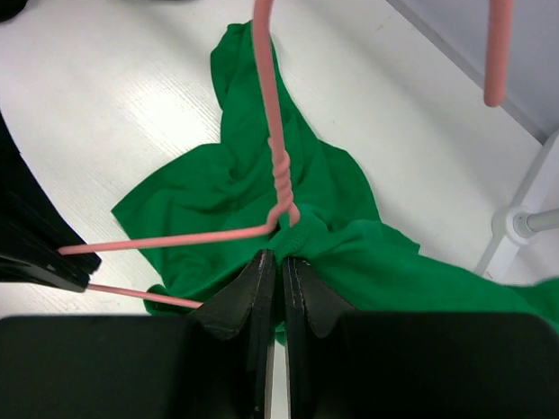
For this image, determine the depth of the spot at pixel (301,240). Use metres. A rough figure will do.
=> 0.14 m
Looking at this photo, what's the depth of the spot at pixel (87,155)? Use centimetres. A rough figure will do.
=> 43 cm
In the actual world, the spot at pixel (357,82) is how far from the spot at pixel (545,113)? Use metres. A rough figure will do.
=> 0.30 m
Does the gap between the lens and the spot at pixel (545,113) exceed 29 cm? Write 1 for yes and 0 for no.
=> 1
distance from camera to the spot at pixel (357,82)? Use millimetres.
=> 513 mm
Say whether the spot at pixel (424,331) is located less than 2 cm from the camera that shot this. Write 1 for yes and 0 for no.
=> 0
